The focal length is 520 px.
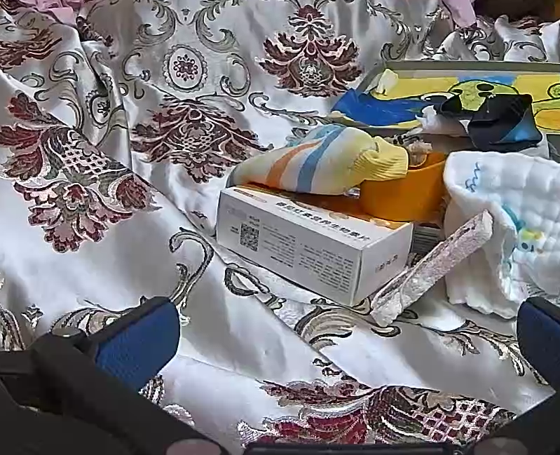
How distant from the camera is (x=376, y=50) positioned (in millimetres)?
773

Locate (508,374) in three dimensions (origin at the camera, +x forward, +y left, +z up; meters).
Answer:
(0.277, -0.130, -0.089)

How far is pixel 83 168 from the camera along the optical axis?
351 mm

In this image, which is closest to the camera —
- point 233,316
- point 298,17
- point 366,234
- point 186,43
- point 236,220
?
point 233,316

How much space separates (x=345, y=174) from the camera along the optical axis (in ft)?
1.12

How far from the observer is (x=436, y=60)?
0.76m

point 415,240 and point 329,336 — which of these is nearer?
point 329,336

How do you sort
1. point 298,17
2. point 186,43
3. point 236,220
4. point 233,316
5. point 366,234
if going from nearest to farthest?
1. point 233,316
2. point 366,234
3. point 236,220
4. point 186,43
5. point 298,17

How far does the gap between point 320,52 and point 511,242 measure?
0.54m

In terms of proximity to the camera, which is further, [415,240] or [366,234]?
[415,240]

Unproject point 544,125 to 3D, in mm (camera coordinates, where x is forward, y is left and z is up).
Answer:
(547, -307, 115)

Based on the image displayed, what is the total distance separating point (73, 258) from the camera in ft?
1.02

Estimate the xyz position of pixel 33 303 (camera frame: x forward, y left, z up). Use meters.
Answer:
(0.258, 0.133, -0.042)

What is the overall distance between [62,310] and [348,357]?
6.08 inches

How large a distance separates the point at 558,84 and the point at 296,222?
0.50 metres

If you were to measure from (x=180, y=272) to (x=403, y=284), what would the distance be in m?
0.13

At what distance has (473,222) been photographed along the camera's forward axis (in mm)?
295

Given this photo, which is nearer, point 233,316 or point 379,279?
point 233,316

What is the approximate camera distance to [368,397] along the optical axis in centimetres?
21.4

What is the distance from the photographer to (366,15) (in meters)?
0.78

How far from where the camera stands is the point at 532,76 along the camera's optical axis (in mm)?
651

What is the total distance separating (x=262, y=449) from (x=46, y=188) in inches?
12.47

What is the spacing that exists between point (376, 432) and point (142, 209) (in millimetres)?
216
